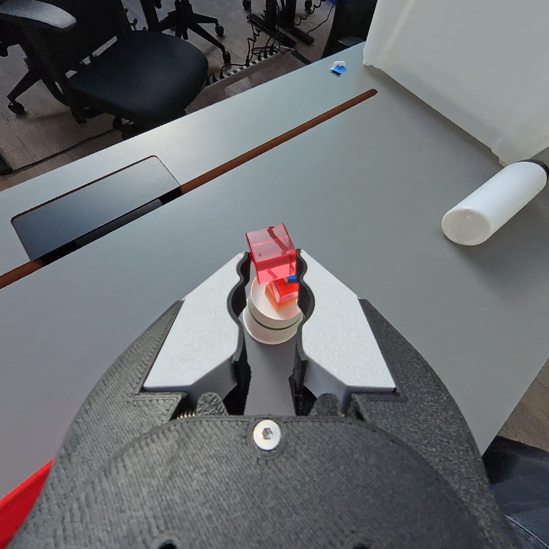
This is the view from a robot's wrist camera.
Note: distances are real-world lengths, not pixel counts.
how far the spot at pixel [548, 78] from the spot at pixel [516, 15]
Roughly 0.114 m in a straight line.
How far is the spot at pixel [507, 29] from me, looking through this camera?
Depth: 0.393 m.
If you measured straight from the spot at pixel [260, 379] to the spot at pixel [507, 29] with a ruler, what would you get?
Straight line: 0.703 m.
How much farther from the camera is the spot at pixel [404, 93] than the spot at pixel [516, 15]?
Close to 0.192 m.
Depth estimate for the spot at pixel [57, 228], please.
It's about 0.373 m away.
